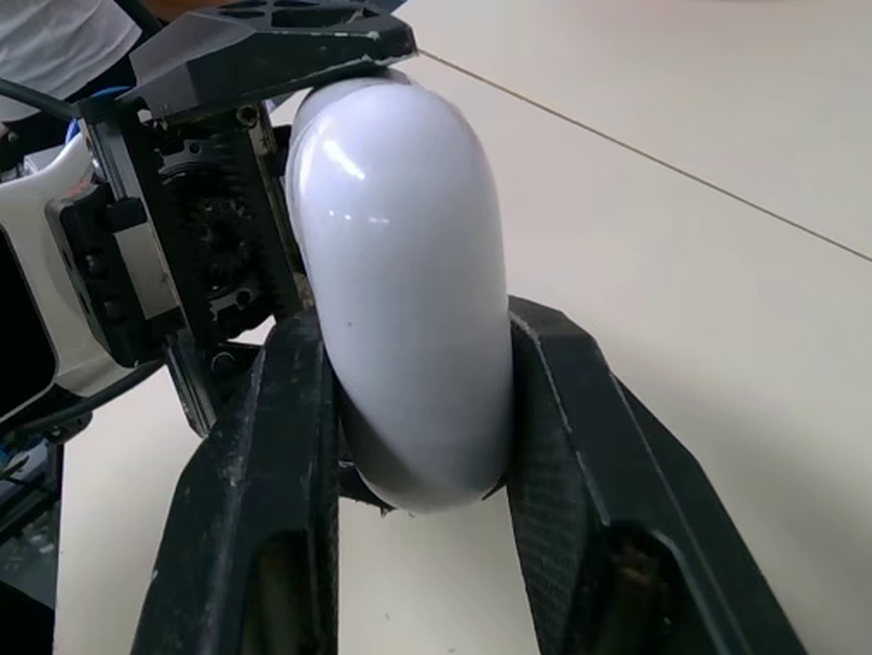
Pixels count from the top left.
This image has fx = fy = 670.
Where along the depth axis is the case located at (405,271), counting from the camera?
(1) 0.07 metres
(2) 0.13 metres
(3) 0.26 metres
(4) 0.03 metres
1

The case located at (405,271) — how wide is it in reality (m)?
0.02 metres

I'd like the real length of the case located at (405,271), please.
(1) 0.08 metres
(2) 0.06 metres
2

